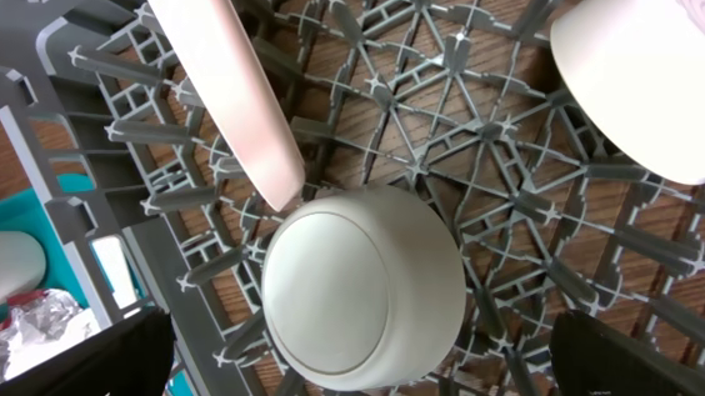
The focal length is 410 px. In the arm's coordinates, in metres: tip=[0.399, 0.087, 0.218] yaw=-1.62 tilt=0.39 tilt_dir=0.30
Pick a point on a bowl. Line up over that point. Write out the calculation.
Bowl: pixel (363, 286)
Spot straight below the gripper: (391, 243)
Offset right in the picture: about -0.013 m
Offset up in the picture: about -0.021 m
Picture right, in the arm's axes = (cos(yaw), sin(yaw)) = (cos(-1.62), sin(-1.62)) = (-0.049, -0.999)
Picture up, in the arm's axes = (-sin(yaw), cos(yaw)) = (0.999, -0.049)
Move = offset right * picture right + offset up * picture up = -0.013 * (-0.049, -0.999) + (-0.021) * (0.999, -0.049) = (-0.020, 0.014) m
New position = tip + move = (0.399, 0.087) + (-0.020, 0.014) = (0.379, 0.101) m
Distance to move = sqrt((-0.020)^2 + 0.014^2) = 0.024 m
Already lined up (within 0.02 m)? 0.024 >= 0.02, so no
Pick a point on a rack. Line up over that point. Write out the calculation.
Rack: pixel (79, 98)
Spot straight below the gripper: (391, 243)
Offset right in the picture: about -0.246 m
Offset up in the picture: about 0.085 m
Picture right, in the arm's axes = (cos(yaw), sin(yaw)) = (cos(-1.62), sin(-1.62)) = (-0.049, -0.999)
Picture up, in the arm's axes = (-sin(yaw), cos(yaw)) = (0.999, -0.049)
Move = offset right * picture right + offset up * picture up = -0.246 * (-0.049, -0.999) + 0.085 * (0.999, -0.049) = (0.097, 0.242) m
New position = tip + move = (0.399, 0.087) + (0.097, 0.242) = (0.496, 0.329) m
Distance to move = sqrt(0.097^2 + 0.242^2) = 0.261 m
Already lined up (within 0.02 m)? 0.261 >= 0.02, so no
